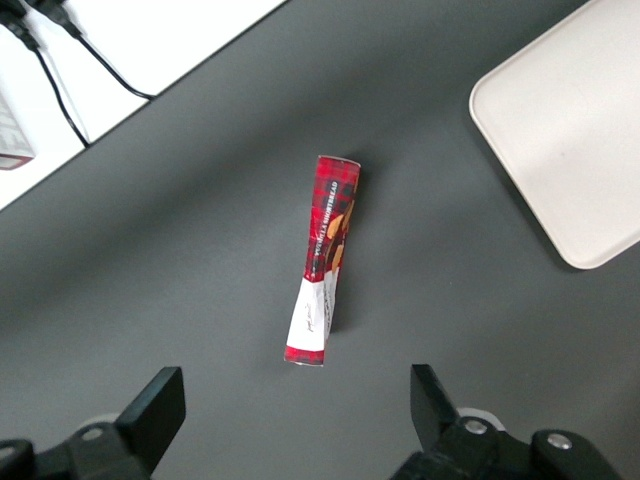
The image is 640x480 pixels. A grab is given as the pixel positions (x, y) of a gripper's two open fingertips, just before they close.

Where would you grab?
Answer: [[296, 258], [336, 265]]

